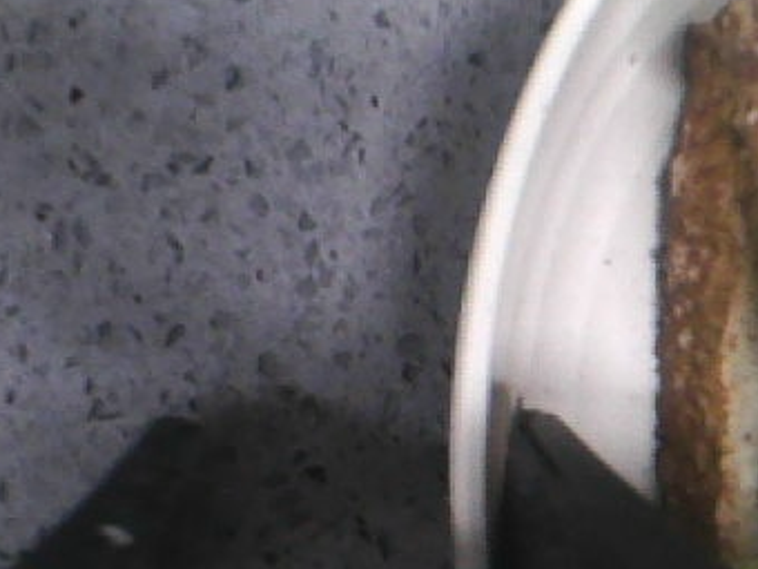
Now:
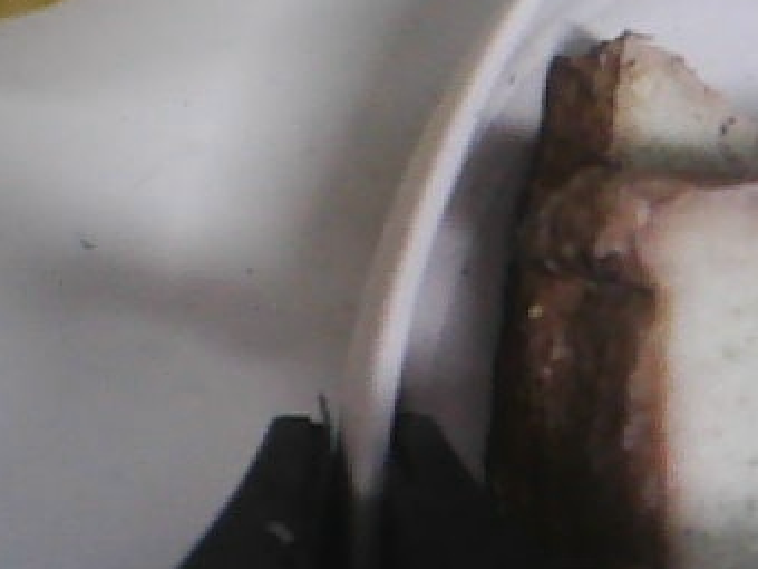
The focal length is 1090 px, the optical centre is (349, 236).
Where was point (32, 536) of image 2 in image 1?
out of view
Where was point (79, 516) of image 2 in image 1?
out of view
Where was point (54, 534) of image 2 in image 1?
out of view
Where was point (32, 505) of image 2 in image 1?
out of view
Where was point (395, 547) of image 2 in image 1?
on the gripper
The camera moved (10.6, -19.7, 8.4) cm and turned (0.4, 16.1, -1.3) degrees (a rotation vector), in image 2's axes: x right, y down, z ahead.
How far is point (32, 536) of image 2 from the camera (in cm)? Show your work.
Match in image 1: out of view, so can't triangulate
Depth ≈ 13.0 cm
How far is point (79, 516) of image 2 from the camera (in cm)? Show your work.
Match in image 1: out of view, so can't triangulate
Depth ≈ 13.4 cm
